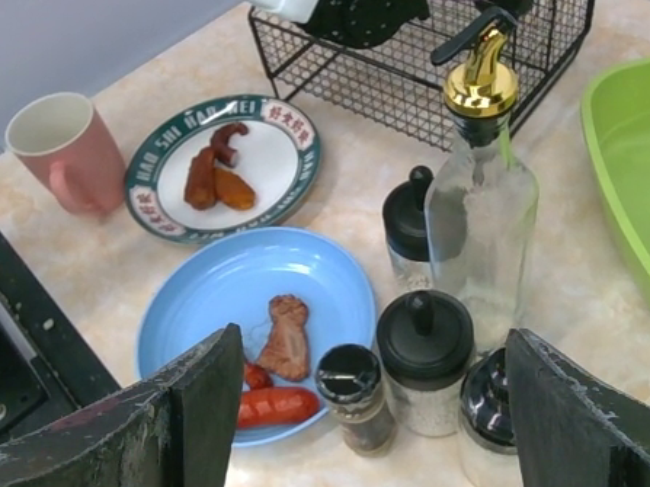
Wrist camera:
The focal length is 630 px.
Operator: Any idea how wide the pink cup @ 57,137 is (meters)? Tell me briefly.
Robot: Edge to edge, the pink cup @ 57,137 spans 0.077 meters.
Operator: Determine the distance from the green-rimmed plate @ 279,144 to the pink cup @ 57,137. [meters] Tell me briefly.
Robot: Measured in 3D, the distance from the green-rimmed plate @ 279,144 to the pink cup @ 57,137 is 0.212 meters.
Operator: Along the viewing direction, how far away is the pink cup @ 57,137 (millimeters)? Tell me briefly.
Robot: The camera sees the pink cup @ 57,137 at a depth of 600 millimeters.
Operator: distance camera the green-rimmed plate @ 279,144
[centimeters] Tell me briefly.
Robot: Seen from the camera, the green-rimmed plate @ 279,144 lies at a depth of 65.4 centimeters.
